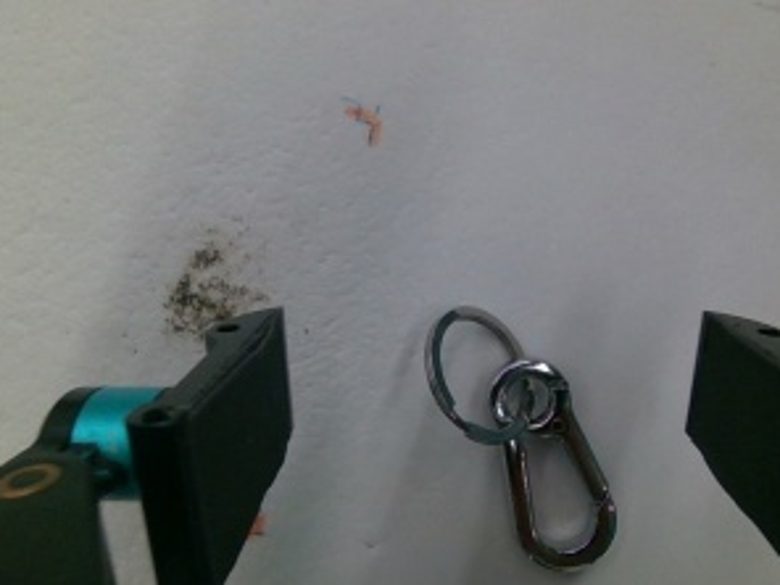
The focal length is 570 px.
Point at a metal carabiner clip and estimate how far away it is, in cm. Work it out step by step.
Location: (523, 415)
Edge pixels: (453, 312), (599, 556)
Apparent span = sqrt((599 - 453)**2 + (556 - 312)**2) = 284 px
Real span ~ 6.4 cm
Depth = focal length * real span / apparent span = 570 * 6.4 / 284 = 12.8 cm
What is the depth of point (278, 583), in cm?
12.9
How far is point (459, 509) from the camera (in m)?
0.133
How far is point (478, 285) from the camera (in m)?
0.135
